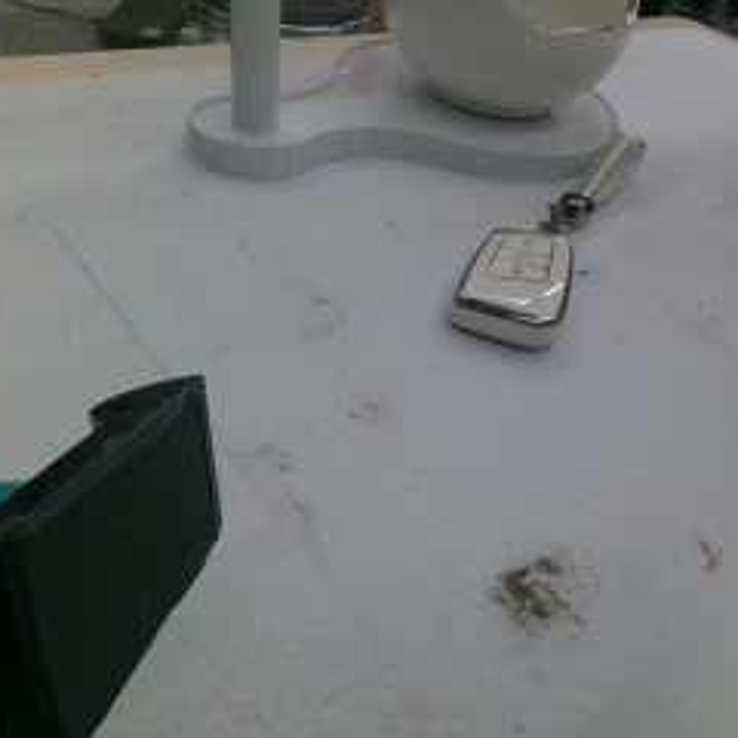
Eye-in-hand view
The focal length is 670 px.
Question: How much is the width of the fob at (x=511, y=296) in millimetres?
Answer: Close to 38 millimeters.

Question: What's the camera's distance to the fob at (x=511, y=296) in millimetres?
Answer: It's about 235 millimeters away.

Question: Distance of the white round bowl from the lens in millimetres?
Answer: Close to 315 millimeters.

